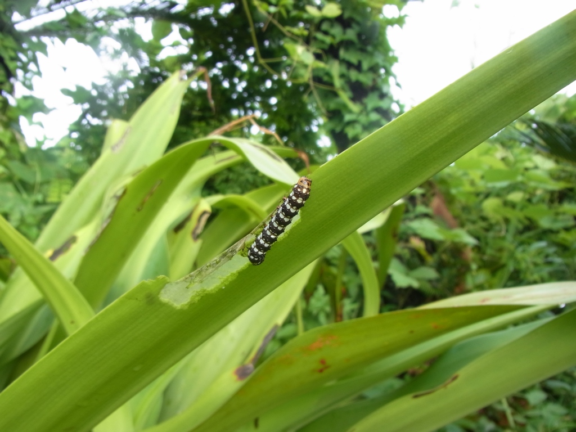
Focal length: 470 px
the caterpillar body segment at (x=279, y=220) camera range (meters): 0.165
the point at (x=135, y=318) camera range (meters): 0.167
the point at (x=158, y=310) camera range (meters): 0.167
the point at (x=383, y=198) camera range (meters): 0.161
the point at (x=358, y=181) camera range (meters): 0.160
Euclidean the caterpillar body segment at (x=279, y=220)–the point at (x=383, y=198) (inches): 1.5
